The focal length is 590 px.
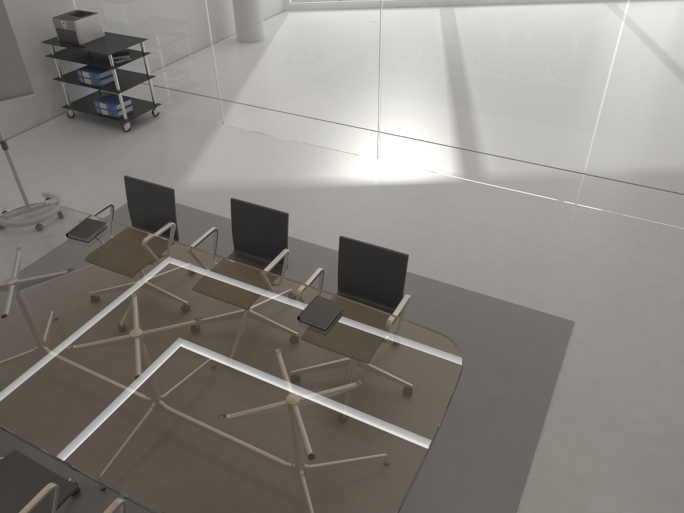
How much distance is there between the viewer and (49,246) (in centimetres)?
349

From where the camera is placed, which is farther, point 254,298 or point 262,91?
point 262,91

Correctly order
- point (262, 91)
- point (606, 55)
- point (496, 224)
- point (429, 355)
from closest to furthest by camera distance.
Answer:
point (429, 355)
point (606, 55)
point (496, 224)
point (262, 91)

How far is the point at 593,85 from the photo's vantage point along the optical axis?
4517 millimetres

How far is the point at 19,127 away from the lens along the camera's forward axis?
6423 millimetres

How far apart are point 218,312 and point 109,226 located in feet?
3.72

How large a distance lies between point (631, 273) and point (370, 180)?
2349mm

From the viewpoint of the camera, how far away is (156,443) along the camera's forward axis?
7.82 feet

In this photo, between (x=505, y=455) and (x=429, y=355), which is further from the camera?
(x=505, y=455)

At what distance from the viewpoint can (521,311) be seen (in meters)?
4.03

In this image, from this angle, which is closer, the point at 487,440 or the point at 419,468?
the point at 419,468

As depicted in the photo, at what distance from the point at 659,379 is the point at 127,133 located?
18.0 ft

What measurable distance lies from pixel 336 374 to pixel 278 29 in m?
3.96

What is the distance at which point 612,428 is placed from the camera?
327 centimetres

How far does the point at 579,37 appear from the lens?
4382 millimetres

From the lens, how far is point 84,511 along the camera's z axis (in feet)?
9.59

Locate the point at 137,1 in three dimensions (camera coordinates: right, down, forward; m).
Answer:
(-2.13, -2.65, 6.16)

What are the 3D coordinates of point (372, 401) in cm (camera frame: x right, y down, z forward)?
(13, 62, 253)

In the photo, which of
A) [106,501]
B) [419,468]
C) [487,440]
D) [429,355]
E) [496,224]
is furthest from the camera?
[496,224]

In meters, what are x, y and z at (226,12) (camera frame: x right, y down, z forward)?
(-1.12, -2.36, 5.71)

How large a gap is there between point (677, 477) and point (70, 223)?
371cm

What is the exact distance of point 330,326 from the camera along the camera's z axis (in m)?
2.91

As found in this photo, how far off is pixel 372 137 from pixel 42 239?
318cm
